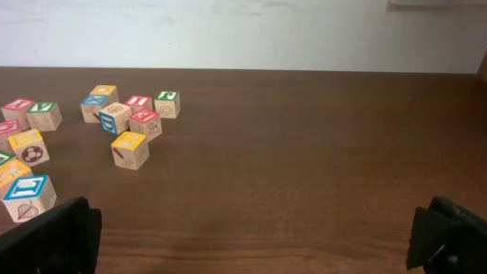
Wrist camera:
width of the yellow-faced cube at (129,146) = 0.04 m
